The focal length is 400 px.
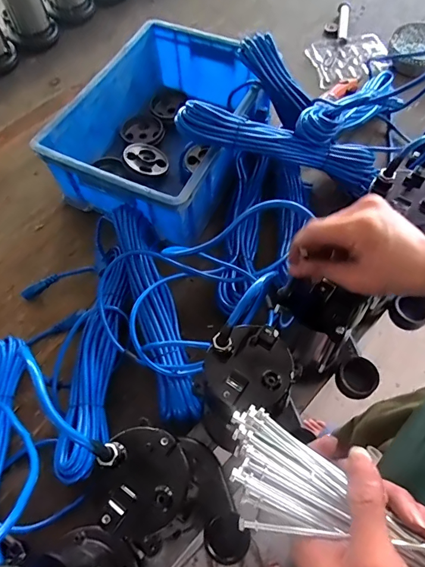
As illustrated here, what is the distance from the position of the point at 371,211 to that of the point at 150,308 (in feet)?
1.22

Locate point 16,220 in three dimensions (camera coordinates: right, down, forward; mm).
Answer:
(-389, -125, 803)

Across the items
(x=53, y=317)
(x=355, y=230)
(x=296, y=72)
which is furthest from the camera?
(x=296, y=72)

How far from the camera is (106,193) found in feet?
2.19

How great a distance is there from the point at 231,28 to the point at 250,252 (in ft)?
2.41

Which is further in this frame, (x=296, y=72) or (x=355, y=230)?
(x=296, y=72)

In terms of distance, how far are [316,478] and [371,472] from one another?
0.04m

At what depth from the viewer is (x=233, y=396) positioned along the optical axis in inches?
14.23

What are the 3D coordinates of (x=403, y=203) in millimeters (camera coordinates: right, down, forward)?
(215, -90, 454)

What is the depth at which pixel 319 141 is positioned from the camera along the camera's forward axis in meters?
0.66

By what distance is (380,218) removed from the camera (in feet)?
1.09

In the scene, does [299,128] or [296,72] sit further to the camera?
[296,72]

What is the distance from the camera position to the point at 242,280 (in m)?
0.63

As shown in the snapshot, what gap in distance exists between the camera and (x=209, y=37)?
0.80m

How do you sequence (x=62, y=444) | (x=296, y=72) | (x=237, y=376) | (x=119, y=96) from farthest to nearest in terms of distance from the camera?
(x=296, y=72), (x=119, y=96), (x=62, y=444), (x=237, y=376)

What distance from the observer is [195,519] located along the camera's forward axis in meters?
0.52

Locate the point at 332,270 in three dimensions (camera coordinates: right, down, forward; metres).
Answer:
(0.109, -0.012, 0.367)

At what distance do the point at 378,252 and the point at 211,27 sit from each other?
0.99 metres

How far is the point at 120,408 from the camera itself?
2.046 feet

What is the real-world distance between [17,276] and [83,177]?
22.6 centimetres

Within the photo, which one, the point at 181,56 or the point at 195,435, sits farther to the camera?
the point at 181,56

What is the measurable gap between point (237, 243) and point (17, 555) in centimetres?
49.1

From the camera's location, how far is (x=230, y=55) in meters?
0.81
